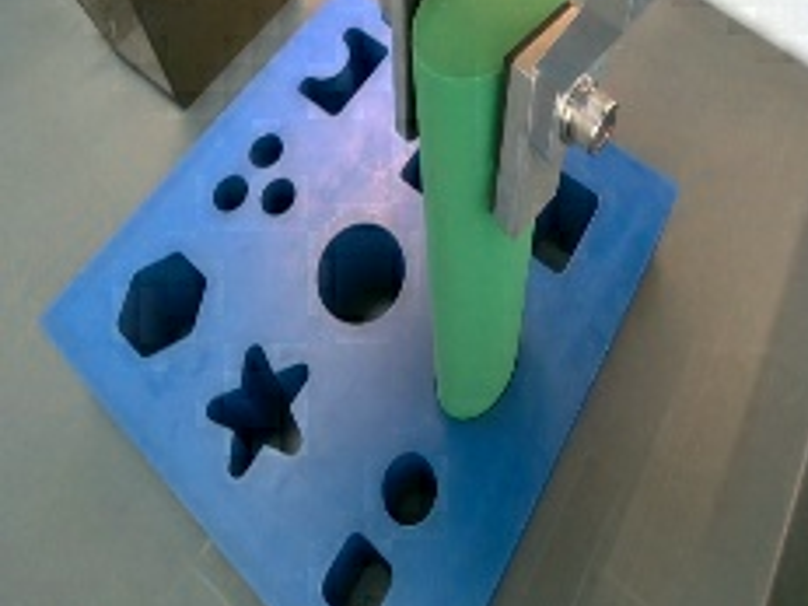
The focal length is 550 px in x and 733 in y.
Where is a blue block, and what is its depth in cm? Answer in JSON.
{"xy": [316, 450], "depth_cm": 22.9}
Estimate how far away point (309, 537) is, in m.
0.21
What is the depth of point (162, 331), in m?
0.29
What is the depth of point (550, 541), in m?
0.26
